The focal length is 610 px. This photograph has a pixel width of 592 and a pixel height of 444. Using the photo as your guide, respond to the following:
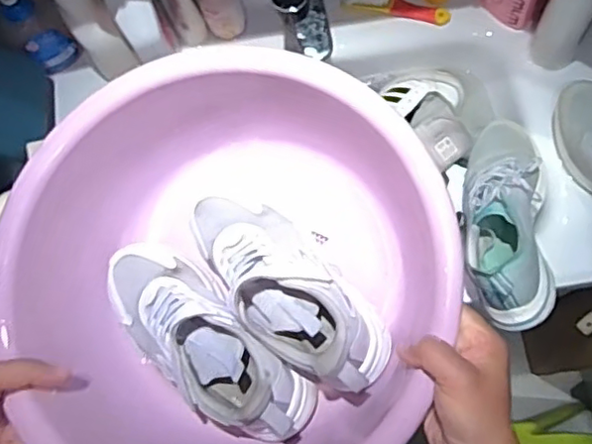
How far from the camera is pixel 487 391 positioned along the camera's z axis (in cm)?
43.9

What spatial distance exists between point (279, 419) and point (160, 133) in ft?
0.966

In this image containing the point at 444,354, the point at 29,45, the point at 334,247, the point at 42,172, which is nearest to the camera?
the point at 444,354

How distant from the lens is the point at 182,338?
58.3 cm

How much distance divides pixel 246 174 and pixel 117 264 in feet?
0.508

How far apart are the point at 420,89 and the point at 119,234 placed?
1.482 feet

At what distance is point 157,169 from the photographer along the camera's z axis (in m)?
0.650

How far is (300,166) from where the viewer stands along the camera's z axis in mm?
646

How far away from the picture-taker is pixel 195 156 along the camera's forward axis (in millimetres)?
673

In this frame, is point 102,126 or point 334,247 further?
point 334,247

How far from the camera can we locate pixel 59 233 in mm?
582

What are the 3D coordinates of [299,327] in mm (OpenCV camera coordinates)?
(5, 94, 553)

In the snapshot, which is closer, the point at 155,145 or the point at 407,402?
the point at 407,402

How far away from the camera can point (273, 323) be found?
1.853 ft

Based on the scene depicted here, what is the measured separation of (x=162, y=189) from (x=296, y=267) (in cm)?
19.5

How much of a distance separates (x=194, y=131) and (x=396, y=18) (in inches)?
14.65

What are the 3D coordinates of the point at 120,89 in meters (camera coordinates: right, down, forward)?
(-0.153, -0.118, 0.561)

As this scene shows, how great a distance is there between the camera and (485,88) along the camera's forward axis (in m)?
0.870

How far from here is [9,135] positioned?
776 mm

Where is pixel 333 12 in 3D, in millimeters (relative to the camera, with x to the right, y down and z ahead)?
(55, -300, 863)

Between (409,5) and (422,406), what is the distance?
1.929 feet

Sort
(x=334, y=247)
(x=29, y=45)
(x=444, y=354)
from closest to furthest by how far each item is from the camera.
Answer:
(x=444, y=354) < (x=334, y=247) < (x=29, y=45)

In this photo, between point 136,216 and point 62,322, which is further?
point 136,216
